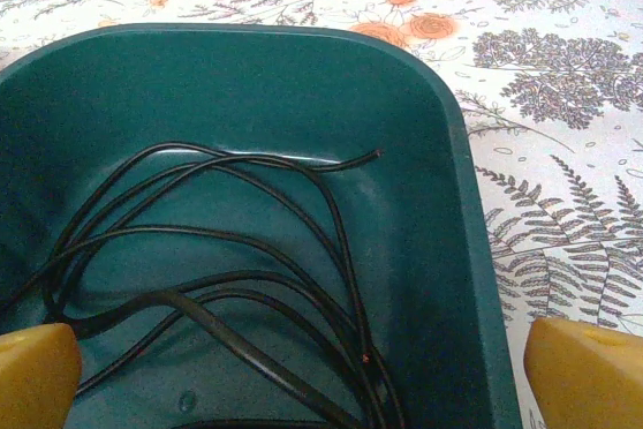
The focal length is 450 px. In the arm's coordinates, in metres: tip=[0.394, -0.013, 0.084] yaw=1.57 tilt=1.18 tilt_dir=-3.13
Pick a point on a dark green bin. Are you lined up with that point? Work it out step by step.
Dark green bin: at (466, 279)
Going straight down, the gripper lands at: (308, 425)
Offset right in the picture ~ 0.040 m
Offset up in the picture ~ 0.018 m
Picture right, in the arm's axes = (cos(yaw), sin(yaw)) = (cos(1.57), sin(1.57)) = (0.001, 1.000)
Picture up, in the arm's axes = (-sin(yaw), cos(yaw)) = (-1.000, 0.001)
Move = offset right * picture right + offset up * picture up = 0.040 * (0.001, 1.000) + 0.018 * (-1.000, 0.001) = (-0.018, 0.040) m
Goal = tip + move = (0.394, -0.013) + (-0.018, 0.040) = (0.376, 0.027) m
Distance to move = sqrt((-0.018)**2 + 0.040**2) = 0.044 m
Lined up (within 0.02 m)? 0.044 >= 0.02, so no
